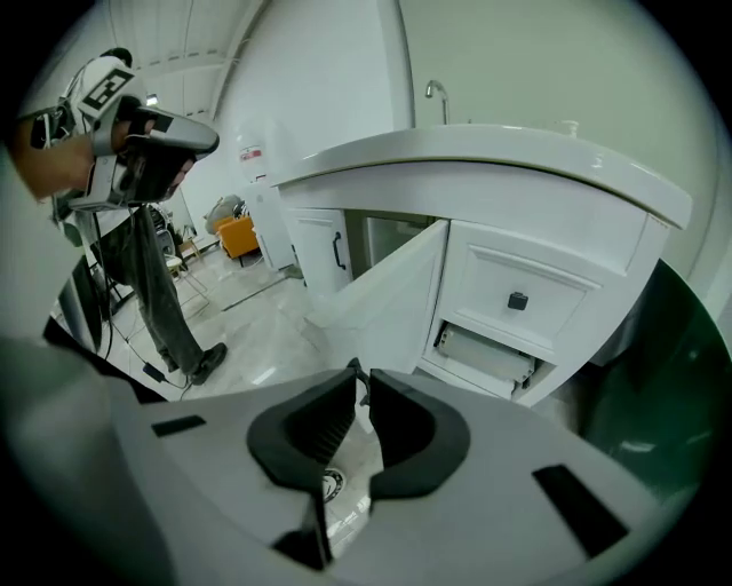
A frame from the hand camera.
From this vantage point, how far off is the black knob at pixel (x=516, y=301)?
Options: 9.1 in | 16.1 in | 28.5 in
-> 9.1 in
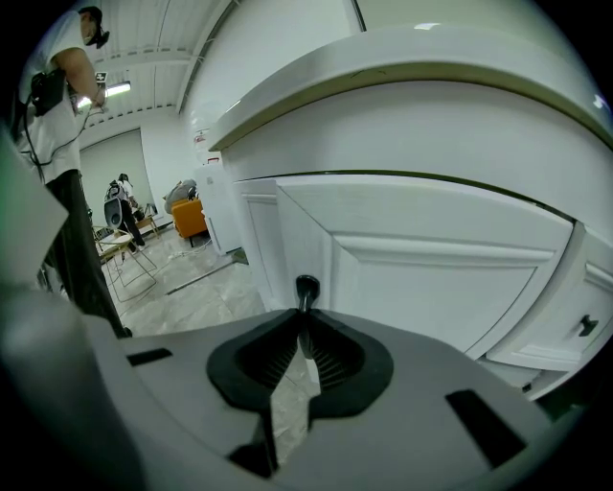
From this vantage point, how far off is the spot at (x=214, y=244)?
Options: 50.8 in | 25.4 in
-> 50.8 in
